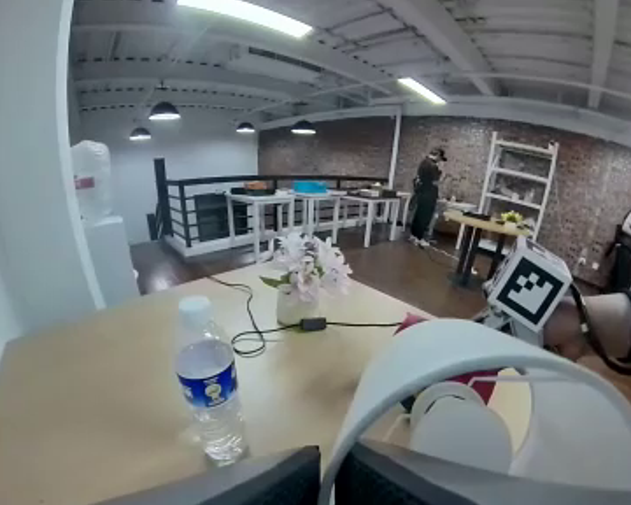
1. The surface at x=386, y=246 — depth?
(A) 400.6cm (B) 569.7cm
A
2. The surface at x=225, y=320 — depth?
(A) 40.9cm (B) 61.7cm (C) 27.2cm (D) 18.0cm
B
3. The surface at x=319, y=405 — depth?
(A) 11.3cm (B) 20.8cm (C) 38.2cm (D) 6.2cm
C
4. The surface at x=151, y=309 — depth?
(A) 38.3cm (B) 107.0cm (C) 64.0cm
C
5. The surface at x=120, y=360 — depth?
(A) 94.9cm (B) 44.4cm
B
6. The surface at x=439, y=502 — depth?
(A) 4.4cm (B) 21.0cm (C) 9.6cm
A
